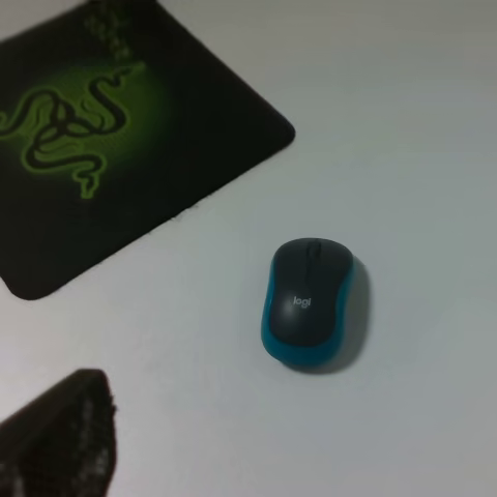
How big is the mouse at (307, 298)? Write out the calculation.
Real span ≈ 9.1 cm
Edge pixels: (296, 366), (317, 238)
Span in pixels = √((317 − 296)² + (366 − 238)²) = 130 px
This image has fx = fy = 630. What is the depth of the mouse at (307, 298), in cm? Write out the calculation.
Depth = focal length × real span / span in pixels = 630 × 9.1 / 130 = 44.1 cm
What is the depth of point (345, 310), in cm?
41.0
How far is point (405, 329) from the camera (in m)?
0.429
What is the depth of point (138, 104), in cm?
54.9
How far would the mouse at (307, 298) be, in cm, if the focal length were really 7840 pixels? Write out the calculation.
Depth = focal length × real span / span in pixels = 7840 × 9.1 / 130 = 548.8 cm
